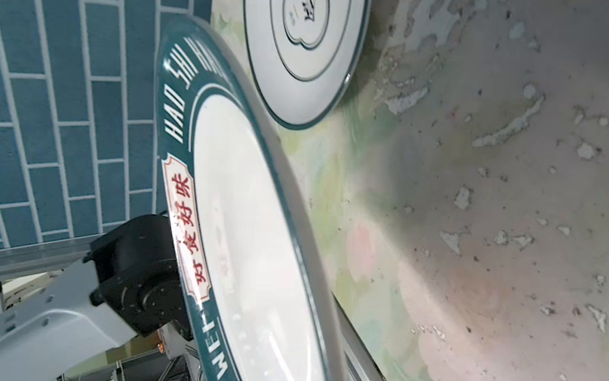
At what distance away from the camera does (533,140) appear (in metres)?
0.166

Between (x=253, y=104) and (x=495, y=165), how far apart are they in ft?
0.440

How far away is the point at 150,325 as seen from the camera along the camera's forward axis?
13.36 inches

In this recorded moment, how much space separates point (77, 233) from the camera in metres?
0.666

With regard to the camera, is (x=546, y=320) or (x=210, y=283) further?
(x=210, y=283)

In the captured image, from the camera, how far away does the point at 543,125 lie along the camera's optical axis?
161mm

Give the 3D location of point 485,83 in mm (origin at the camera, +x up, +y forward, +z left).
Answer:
(47, 183, -86)

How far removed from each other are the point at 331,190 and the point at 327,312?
227 mm

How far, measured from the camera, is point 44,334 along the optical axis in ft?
0.981

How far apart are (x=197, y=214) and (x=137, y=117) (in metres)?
0.442

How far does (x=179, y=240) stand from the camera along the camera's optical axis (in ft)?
0.722

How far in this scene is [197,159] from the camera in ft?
0.611

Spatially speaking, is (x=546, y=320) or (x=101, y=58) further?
(x=101, y=58)

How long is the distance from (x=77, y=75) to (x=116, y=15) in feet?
0.283

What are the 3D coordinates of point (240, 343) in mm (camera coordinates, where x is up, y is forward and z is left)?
(-67, 190, 29)

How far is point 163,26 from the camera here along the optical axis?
52.5 cm

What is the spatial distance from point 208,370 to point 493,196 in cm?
17.0

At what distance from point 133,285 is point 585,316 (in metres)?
0.295

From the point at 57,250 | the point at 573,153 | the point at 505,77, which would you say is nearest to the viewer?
the point at 573,153

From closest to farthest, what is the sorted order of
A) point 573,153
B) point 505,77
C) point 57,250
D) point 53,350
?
point 573,153, point 505,77, point 53,350, point 57,250

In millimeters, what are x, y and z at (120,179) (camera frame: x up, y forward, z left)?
(15, 644, 284)

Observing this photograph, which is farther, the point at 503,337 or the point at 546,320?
the point at 503,337

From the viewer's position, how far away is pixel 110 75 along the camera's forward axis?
1.753 ft
